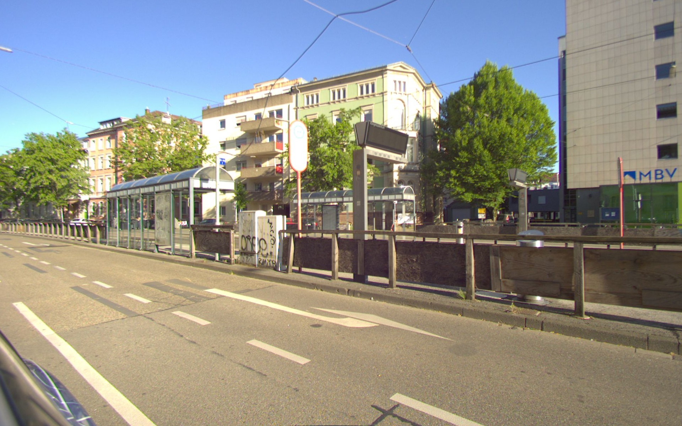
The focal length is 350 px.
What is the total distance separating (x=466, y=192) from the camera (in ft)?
102

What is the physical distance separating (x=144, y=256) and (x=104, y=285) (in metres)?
5.38

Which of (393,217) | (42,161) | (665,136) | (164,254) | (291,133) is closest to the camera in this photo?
(291,133)

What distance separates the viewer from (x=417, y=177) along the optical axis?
3494 centimetres

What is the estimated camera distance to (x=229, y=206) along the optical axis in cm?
4533

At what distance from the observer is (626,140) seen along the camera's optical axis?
3091 centimetres

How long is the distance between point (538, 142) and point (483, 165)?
6.69 meters

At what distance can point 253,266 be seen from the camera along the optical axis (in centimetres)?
926

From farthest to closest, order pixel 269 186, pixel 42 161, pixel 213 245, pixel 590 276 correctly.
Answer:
pixel 42 161
pixel 269 186
pixel 213 245
pixel 590 276

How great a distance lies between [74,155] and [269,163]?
3432cm

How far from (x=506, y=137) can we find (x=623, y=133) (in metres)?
12.2

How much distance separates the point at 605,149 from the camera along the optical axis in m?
31.9

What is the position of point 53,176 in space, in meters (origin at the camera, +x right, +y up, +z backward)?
(-41.83, 5.14, -52.58)

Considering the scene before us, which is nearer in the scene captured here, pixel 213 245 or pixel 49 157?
pixel 213 245

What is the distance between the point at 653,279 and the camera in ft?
13.6

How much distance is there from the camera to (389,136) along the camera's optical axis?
7615mm

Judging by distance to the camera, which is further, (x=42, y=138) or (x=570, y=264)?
(x=42, y=138)

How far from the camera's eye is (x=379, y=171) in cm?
3591

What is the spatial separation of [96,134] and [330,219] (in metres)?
54.9

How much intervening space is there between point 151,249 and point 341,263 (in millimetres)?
11442

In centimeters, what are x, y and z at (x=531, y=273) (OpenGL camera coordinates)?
(275, -84, -498)

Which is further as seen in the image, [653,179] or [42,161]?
[42,161]

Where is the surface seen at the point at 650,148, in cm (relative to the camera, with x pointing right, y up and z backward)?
(2653, 518, -2988)
